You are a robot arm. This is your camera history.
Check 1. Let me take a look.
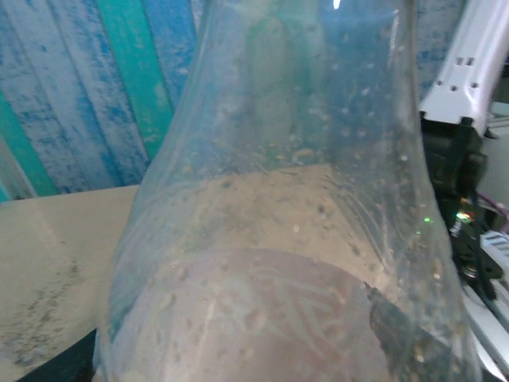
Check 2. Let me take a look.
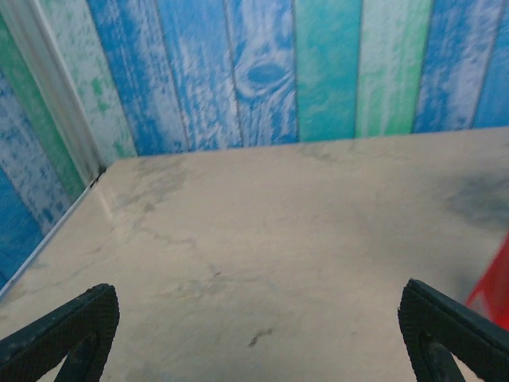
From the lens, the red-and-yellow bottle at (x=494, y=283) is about 20 centimetres away.
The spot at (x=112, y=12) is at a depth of 44 centimetres.
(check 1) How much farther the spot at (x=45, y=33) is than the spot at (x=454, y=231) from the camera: 18 centimetres.
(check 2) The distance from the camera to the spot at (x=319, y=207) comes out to 37 centimetres.
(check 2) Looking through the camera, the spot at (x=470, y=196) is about 36 centimetres away.
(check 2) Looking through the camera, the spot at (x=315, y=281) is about 28 centimetres away.
